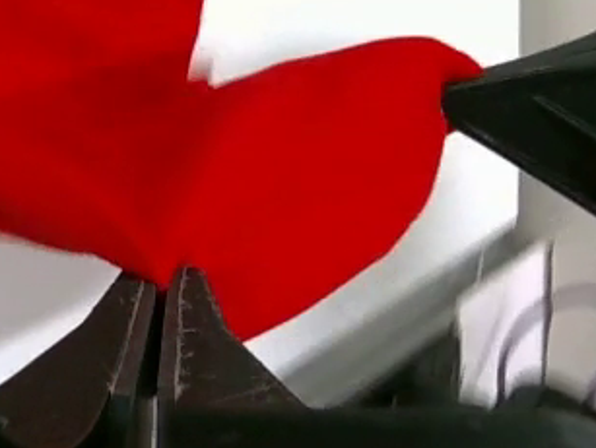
### please estimate depth for the point at (2,97)
Answer in a sentence.
The distance between the lens and the point at (2,97) is 27.9 centimeters.

### I'd like the distance from the camera to the point at (35,43). Answer in a sentence.
The distance from the camera to the point at (35,43) comes out to 29.3 centimeters.

### Tell me which of the point at (33,8) and the point at (593,375) sits nearer to the lens. Answer in a sentence.
Of the two, the point at (33,8) and the point at (593,375), the one nearest the camera is the point at (33,8).

### Would you say the point at (208,328) or the point at (162,35) is farther from the camera? Answer in a sentence.
Of the point at (208,328) and the point at (162,35), the one farther from the camera is the point at (162,35).

### Camera distance of the point at (546,202)? Answer in a sentence.
The point at (546,202) appears at a camera distance of 78.1 centimeters.

### how far the point at (593,375) from the point at (208,328)
Answer in a sentence.
The Euclidean distance from the point at (593,375) to the point at (208,328) measures 79.3 centimeters.

